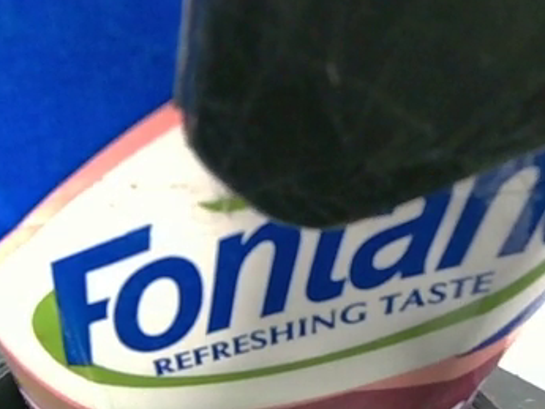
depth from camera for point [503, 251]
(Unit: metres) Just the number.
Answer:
0.057
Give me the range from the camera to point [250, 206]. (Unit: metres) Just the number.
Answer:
0.051
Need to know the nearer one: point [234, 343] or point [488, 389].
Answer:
point [234, 343]
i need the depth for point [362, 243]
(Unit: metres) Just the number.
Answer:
0.053
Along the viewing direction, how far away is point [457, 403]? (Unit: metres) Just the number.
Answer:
0.077
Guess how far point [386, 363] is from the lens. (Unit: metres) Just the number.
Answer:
0.065
